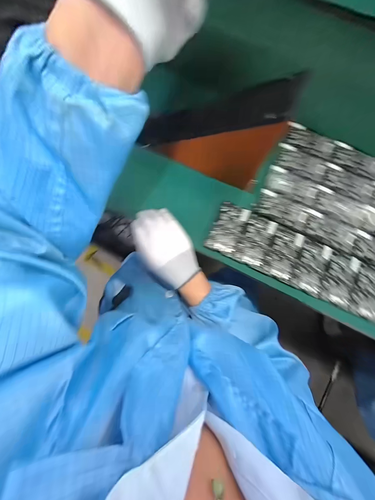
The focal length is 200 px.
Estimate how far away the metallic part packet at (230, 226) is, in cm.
37.3
